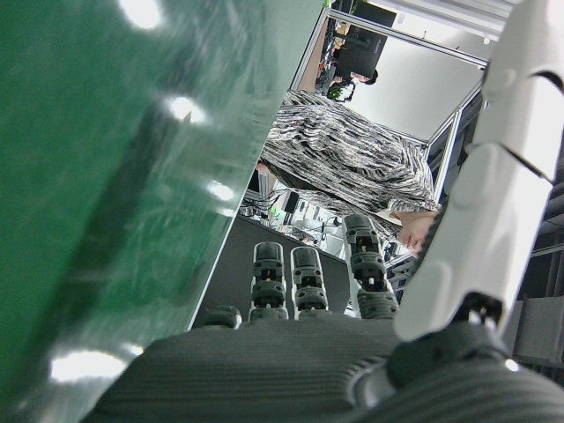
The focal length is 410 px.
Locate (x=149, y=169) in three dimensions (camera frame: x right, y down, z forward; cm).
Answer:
(-3.7, -1.2, 11.4)

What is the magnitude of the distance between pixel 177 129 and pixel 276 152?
1326mm

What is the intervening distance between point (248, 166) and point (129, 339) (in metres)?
0.18

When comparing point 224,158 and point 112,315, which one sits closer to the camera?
point 112,315

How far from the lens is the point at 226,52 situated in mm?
141

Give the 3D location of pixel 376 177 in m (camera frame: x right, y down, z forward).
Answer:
(0.309, -0.122, 1.352)

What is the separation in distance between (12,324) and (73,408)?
5.9 centimetres

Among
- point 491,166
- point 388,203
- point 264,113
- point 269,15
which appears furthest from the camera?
point 388,203

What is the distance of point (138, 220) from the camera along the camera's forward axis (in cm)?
12.0

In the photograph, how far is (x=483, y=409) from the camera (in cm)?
6.1

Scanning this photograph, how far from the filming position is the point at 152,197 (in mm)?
124

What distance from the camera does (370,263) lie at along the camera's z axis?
20.6cm

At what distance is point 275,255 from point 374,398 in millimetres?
161

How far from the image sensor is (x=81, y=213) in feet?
0.28

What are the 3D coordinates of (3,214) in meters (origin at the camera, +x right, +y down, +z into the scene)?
(-0.044, 0.000, 0.064)

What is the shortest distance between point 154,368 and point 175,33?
0.08 metres

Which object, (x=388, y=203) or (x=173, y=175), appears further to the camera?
(x=388, y=203)

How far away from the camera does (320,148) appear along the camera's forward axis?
1.37 metres

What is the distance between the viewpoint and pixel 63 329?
9.7 centimetres

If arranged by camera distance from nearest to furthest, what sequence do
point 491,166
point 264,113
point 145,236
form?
point 491,166
point 145,236
point 264,113

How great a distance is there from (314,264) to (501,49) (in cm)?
17.8

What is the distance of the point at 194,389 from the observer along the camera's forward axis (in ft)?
0.25

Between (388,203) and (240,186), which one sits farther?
(388,203)
